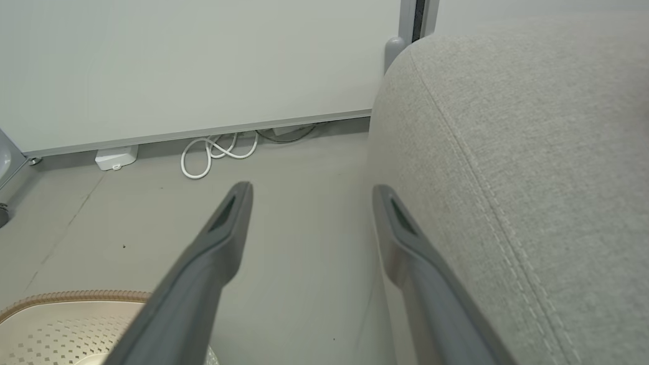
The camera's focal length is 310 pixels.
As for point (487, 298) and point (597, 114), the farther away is point (597, 114).
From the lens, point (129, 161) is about 78.2 centimetres away.
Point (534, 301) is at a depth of 14.0 centimetres.
